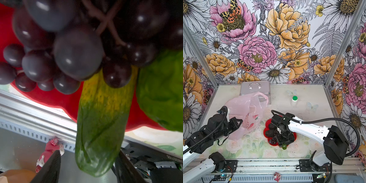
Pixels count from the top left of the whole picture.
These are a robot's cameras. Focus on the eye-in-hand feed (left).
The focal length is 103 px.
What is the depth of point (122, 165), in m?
0.079
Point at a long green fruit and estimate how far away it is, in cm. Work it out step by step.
Location: (101, 126)
Opposite edges: (77, 113), (126, 125)
Size in pixels = sqrt((126 - 77)**2 + (125 - 113)**2) = 50 px
True size ~ 4.0 cm
Distance from the camera = focal length * true size / size in pixels = 103 * 4.0 / 50 = 8.2 cm
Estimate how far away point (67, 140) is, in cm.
24.3
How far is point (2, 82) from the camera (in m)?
0.083
